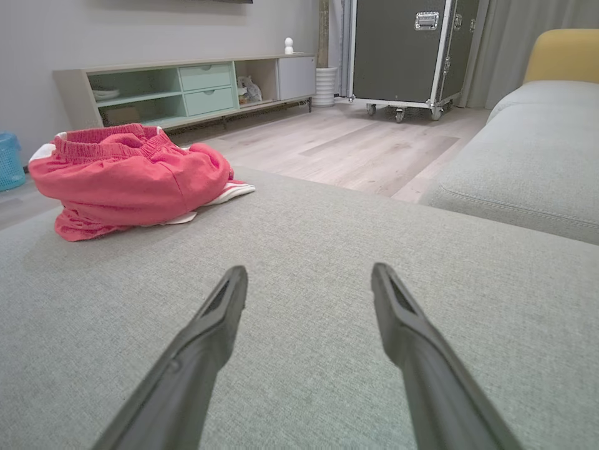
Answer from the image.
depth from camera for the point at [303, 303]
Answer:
0.8 ft.
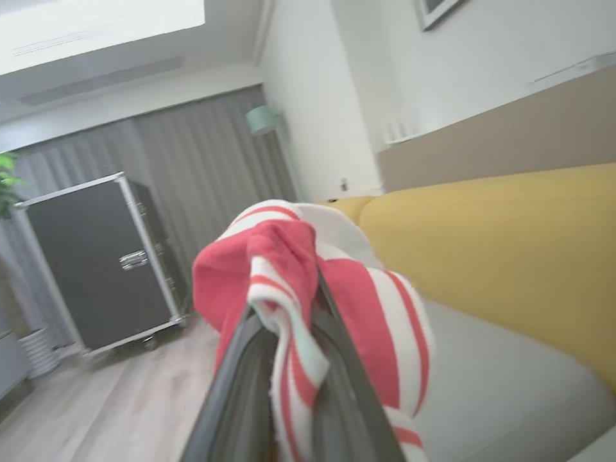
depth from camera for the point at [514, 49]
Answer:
3.8 ft.
